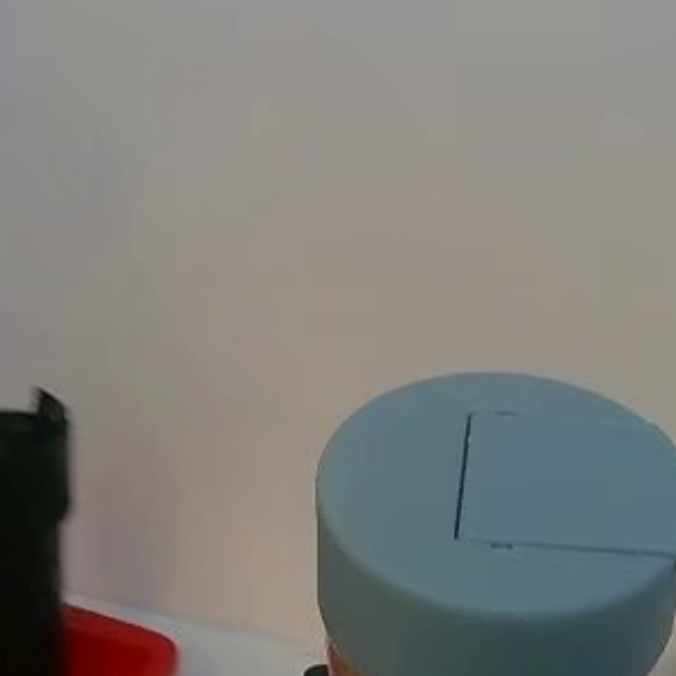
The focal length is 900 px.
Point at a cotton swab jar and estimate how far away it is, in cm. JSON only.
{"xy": [508, 517], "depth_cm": 9.6}
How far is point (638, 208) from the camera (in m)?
0.350
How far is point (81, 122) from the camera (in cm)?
36.7
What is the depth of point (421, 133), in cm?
35.0
